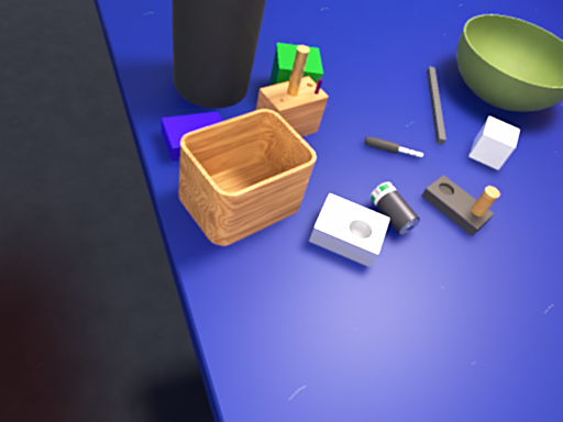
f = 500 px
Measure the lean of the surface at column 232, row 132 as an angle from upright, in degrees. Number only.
0
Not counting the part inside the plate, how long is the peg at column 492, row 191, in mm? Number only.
31
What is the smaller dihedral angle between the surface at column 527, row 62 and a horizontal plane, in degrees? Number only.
52
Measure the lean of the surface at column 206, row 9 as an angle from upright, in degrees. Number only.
1
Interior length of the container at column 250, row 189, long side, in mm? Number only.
99
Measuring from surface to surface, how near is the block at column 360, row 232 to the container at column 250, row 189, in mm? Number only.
22
